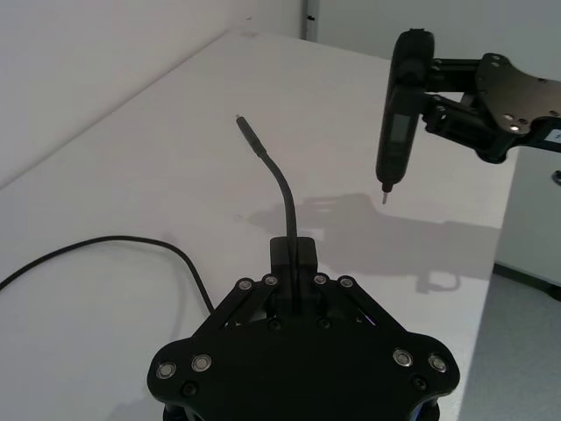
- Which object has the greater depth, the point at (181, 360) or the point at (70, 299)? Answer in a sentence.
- Seen from the camera, of the point at (181, 360) and the point at (70, 299) the further one is the point at (70, 299).
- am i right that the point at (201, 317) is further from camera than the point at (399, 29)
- no
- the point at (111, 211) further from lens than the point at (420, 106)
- yes
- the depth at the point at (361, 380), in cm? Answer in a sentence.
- The estimated depth of the point at (361, 380) from the camera is 9.8 cm.
